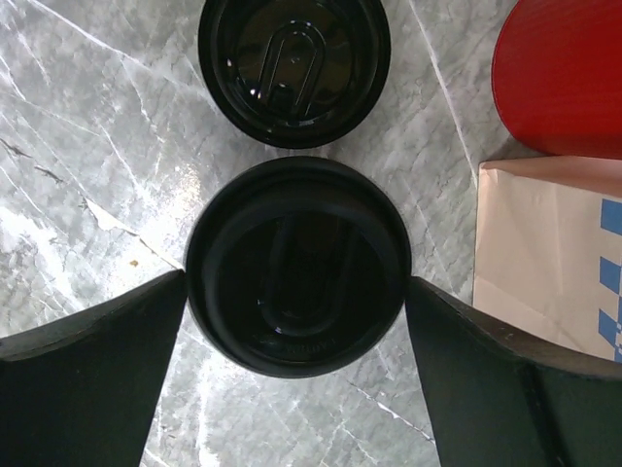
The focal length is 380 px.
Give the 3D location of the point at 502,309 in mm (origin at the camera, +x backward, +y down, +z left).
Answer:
(-232, 45, -118)

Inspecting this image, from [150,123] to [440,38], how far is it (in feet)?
0.56

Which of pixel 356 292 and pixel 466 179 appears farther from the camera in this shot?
pixel 466 179

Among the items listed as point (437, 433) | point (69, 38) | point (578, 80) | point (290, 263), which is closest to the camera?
point (437, 433)

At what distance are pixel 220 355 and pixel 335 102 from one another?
0.583 feet

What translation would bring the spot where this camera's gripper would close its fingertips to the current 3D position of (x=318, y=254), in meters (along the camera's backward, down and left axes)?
(0.016, -0.011, -0.009)

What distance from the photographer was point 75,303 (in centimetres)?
23.5

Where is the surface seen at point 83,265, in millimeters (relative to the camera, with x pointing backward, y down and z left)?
(-229, 18, 137)

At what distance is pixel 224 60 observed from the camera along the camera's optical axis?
0.18 meters

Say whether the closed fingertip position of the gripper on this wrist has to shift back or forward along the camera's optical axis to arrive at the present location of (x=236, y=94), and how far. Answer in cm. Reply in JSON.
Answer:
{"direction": "forward", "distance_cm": 3.3}

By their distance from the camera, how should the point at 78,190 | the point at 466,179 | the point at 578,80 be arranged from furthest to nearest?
the point at 466,179
the point at 78,190
the point at 578,80

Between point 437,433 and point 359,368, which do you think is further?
point 359,368

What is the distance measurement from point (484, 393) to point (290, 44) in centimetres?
17.5

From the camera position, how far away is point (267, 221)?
0.420 ft

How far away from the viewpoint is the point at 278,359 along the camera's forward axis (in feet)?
0.47

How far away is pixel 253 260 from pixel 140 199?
12.4cm

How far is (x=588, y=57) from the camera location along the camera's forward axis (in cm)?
15.8

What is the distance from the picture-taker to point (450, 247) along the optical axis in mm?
253

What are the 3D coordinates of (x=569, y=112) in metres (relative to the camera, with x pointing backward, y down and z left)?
(-0.179, -0.059, -0.123)

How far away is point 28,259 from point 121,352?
172 mm

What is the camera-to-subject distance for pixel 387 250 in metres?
0.13

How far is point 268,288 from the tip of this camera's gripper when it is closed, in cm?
1.7

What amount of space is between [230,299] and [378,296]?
0.176ft

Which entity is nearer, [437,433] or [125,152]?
[437,433]

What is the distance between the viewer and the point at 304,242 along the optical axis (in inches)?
5.17

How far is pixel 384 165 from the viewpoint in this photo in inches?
9.15

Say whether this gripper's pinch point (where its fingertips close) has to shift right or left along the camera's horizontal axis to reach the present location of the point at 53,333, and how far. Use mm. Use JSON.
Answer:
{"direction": "left", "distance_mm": 51}
